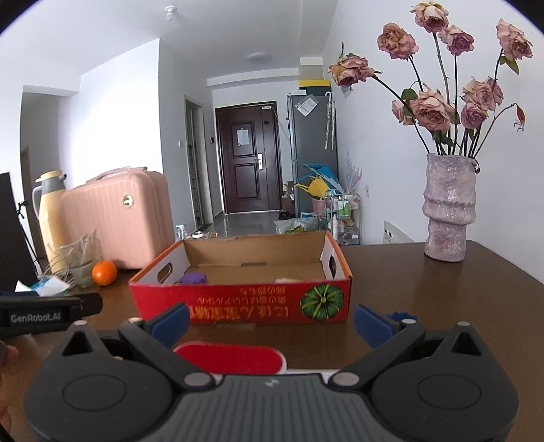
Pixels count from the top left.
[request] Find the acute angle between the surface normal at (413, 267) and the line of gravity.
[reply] 0°
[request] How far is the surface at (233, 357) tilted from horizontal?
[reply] 3°
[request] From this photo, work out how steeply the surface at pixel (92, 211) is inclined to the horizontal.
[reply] 88°
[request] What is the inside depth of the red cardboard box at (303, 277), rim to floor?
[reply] 68mm
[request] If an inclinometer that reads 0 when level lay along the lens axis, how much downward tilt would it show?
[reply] 13°
